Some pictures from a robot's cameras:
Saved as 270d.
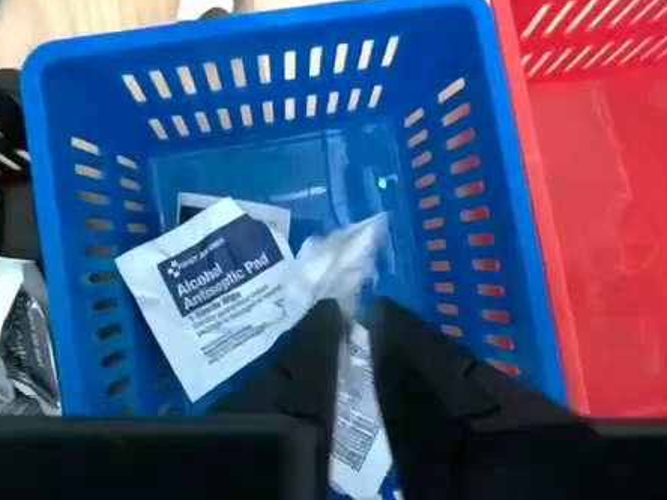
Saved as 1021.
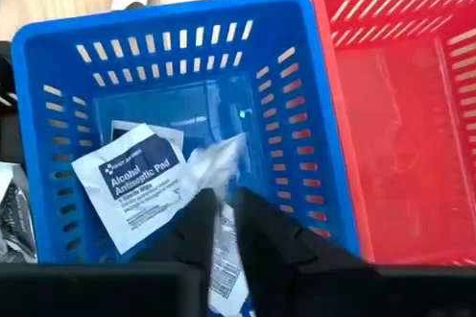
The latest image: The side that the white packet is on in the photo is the left.
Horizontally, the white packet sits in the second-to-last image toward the left.
